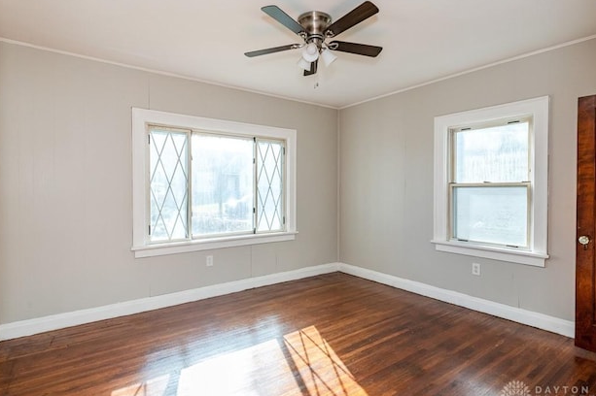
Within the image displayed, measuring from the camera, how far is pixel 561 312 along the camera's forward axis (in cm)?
299

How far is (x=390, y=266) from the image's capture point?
4.52 m

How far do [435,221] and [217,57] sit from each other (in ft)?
10.00

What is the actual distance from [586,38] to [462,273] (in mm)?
2465

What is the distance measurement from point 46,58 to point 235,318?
3035 millimetres

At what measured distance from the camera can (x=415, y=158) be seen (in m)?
4.21

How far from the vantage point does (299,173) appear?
4.86 meters

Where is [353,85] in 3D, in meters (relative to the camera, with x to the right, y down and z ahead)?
(0.69, -1.40, 4.15)

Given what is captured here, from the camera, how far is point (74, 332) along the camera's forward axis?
3043 mm

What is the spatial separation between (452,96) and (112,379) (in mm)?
4197

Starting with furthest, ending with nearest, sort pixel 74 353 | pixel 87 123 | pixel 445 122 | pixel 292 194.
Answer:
1. pixel 292 194
2. pixel 445 122
3. pixel 87 123
4. pixel 74 353

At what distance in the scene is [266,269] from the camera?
14.9ft

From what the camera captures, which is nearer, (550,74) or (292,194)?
(550,74)

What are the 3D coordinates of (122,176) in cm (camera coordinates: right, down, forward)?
(-182, -23, 344)

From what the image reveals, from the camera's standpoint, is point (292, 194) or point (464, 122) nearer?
point (464, 122)

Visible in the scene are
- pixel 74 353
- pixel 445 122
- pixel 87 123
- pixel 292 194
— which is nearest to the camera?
pixel 74 353

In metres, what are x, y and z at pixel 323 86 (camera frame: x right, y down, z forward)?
(0.32, -1.41, 4.21)

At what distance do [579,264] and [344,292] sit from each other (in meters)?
2.38

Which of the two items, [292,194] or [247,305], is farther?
[292,194]

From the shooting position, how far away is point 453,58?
331cm

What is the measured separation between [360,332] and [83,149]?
10.4ft

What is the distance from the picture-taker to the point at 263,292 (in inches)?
165

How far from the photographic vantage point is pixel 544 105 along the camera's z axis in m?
3.06
